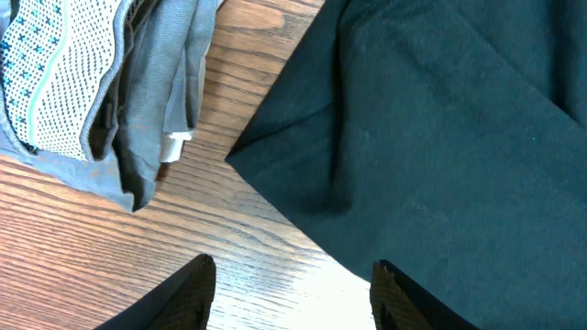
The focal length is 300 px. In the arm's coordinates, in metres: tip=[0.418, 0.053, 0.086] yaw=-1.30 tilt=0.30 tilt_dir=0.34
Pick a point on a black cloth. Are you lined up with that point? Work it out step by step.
Black cloth: at (410, 147)
Going straight down, the gripper lands at: (296, 196)
Error right in the picture ≈ 0.068 m
Error up in the picture ≈ 0.032 m
Picture right, in the arm's axes = (cos(yaw), sin(yaw)) = (cos(-1.30), sin(-1.30)) = (0.267, -0.964)
Picture up, in the arm's axes = (-sin(yaw), cos(yaw)) = (0.964, 0.267)
Move = error right · picture right + error up · picture up = 0.068 · (0.267, -0.964) + 0.032 · (0.964, 0.267) = (0.049, -0.057) m
Target = tip + move = (0.418, 0.053) + (0.049, -0.057) = (0.467, -0.004) m
Distance to move = √(0.049² + (-0.057)²) = 0.075 m
Lined up (within 0.02 m)? 0.075 ≥ 0.02, so no
